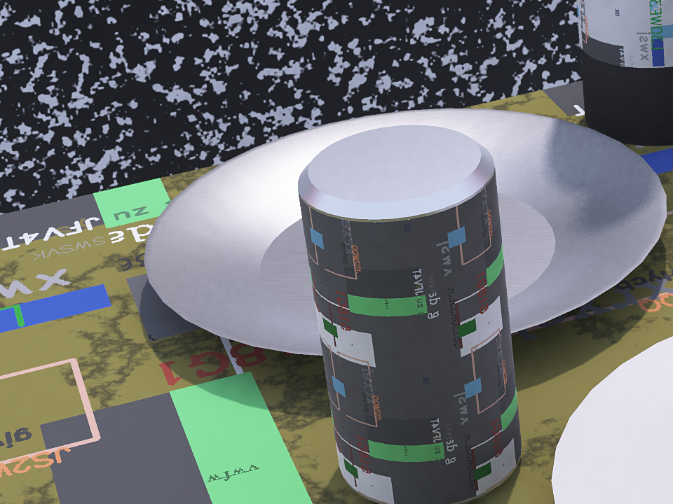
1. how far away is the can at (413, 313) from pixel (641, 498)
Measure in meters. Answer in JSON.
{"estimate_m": 0.101}
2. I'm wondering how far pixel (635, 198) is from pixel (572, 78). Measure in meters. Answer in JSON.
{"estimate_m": 0.487}
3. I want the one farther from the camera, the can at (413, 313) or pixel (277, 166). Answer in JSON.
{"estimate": "pixel (277, 166)"}
